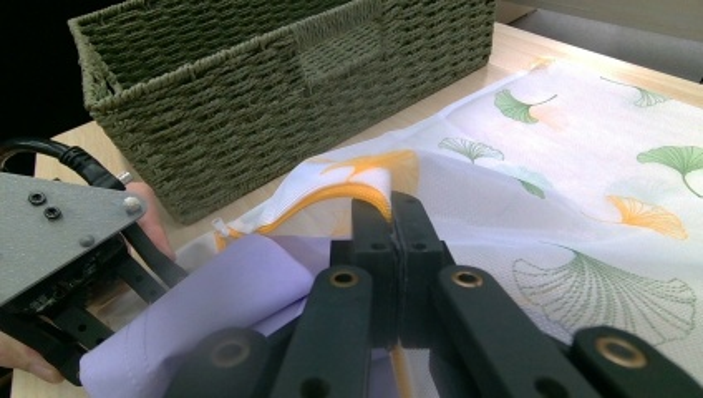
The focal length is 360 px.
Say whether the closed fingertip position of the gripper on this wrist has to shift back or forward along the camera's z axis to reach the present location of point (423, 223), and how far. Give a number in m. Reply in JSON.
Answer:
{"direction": "back", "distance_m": 0.020}

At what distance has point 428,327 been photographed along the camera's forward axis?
80 mm

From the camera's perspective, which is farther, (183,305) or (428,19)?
(428,19)

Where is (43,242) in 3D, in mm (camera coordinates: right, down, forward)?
(-103, 15, 121)

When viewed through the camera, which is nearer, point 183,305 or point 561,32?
point 183,305

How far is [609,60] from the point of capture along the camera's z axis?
0.380 metres

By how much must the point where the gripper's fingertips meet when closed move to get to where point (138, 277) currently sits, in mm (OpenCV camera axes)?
(-115, 33, 67)

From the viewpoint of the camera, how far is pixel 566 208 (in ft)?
0.830

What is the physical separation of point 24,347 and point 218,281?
0.461 feet

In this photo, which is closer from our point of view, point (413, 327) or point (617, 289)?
point (413, 327)

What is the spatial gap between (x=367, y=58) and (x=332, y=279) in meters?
0.287

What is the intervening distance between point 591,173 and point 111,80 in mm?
449

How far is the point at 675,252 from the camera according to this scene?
0.218 m

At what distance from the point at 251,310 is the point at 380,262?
0.114 ft

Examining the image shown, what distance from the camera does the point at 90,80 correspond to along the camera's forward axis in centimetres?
26.6

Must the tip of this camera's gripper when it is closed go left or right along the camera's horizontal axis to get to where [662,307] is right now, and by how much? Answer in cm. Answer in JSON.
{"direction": "right", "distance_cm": 15.7}

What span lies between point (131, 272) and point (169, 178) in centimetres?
12.0

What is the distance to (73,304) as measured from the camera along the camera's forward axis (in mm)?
165

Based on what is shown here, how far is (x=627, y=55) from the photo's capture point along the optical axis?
3.980ft

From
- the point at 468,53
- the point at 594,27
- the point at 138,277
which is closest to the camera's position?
the point at 138,277

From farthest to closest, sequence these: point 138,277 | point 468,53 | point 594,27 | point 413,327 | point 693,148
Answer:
point 594,27 > point 468,53 > point 693,148 > point 138,277 > point 413,327

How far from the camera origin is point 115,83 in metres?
0.367

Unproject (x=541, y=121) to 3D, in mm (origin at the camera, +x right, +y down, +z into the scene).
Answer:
(175, -71, 330)

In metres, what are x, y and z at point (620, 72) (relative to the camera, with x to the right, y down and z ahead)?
(0.274, -0.129, 0.363)

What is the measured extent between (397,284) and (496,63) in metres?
0.406

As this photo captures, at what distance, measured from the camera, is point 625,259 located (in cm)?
21.3

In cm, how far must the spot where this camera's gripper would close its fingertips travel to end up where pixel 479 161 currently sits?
22.3
